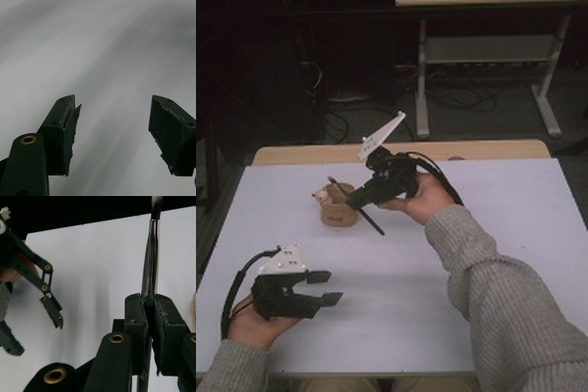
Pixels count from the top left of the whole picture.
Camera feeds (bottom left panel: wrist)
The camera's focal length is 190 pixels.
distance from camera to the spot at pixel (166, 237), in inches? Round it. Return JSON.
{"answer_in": 14}

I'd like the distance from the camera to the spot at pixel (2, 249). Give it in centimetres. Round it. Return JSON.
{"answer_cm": 20}

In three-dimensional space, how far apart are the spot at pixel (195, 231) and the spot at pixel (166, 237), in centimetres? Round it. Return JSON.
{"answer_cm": 6}

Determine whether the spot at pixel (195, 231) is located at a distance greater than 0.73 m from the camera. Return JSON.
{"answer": false}

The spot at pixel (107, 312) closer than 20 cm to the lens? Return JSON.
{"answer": false}

